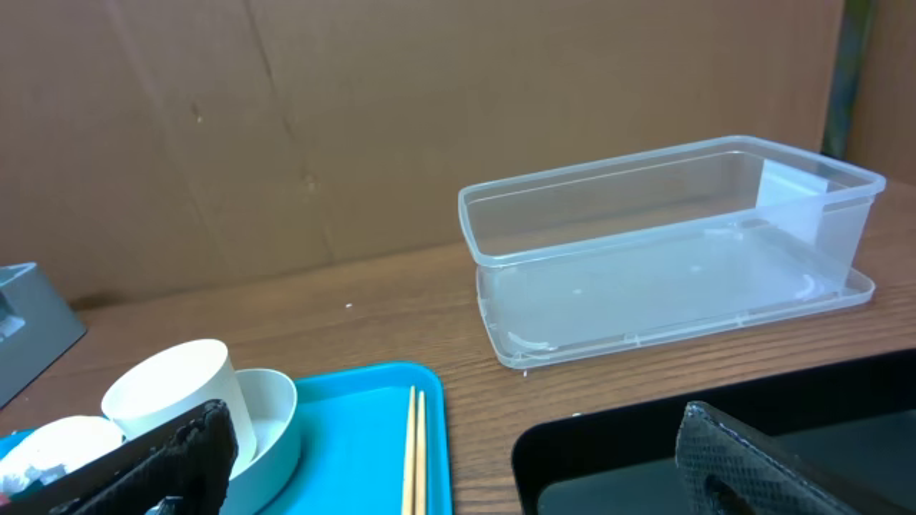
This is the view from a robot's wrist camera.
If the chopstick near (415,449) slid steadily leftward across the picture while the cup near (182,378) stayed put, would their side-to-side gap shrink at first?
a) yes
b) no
a
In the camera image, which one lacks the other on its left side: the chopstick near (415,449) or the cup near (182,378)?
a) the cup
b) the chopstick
a
